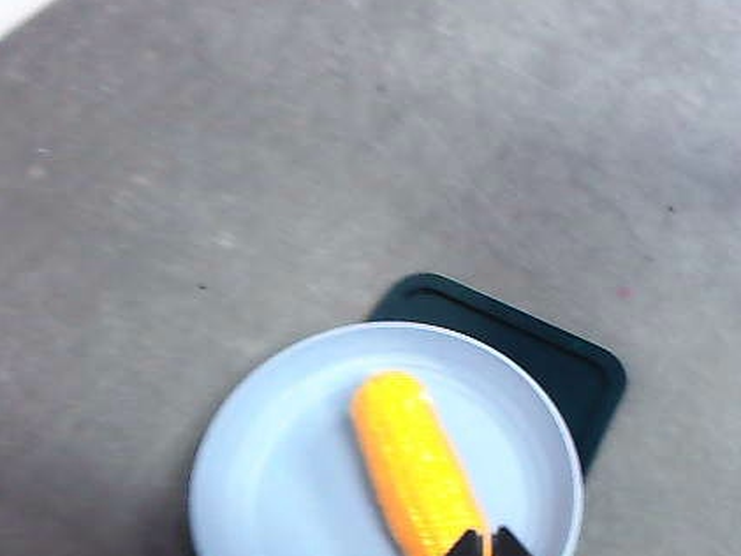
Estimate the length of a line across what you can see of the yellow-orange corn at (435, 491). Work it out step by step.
True size ≈ 4.8 cm
Edge pixels: (382, 515), (465, 479)
Size in the image = √((465 - 382)² + (515 - 479)²) = 90 px
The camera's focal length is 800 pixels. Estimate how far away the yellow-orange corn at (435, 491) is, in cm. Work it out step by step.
Distance from the camera = focal length × true size / size in the image = 800 × 4.8 / 90 = 42.7 cm
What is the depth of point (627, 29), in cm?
71.5
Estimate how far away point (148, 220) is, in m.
0.557
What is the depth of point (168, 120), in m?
0.614
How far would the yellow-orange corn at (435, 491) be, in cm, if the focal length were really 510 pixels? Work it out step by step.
Distance from the camera = focal length × true size / size in the image = 510 × 4.8 / 90 = 27.2 cm
